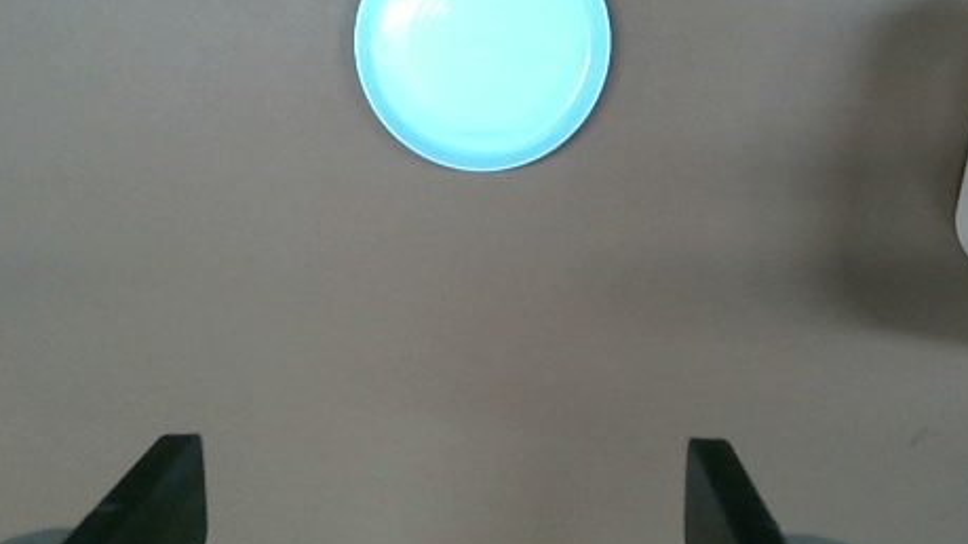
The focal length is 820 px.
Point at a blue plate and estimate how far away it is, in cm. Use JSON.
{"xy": [481, 34], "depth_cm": 60.3}
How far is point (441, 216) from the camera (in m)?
0.630
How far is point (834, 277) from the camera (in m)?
0.622
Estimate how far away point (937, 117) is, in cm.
60.1
